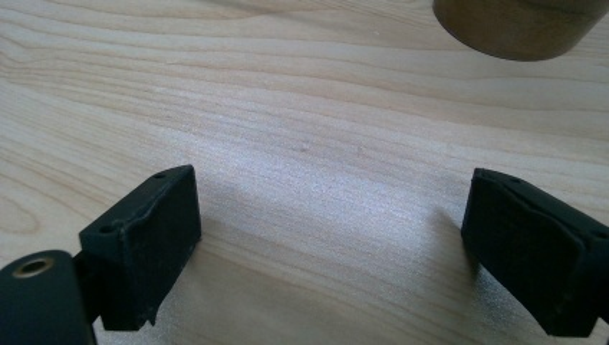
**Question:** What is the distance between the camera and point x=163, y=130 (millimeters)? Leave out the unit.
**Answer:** 117

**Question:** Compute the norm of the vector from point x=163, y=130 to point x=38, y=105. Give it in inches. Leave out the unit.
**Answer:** 2

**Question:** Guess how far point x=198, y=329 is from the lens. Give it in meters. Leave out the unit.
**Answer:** 0.09

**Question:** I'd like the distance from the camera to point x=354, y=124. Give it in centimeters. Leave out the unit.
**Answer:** 12

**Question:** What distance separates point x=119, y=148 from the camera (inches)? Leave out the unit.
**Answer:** 4

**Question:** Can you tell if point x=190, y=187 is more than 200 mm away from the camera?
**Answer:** No

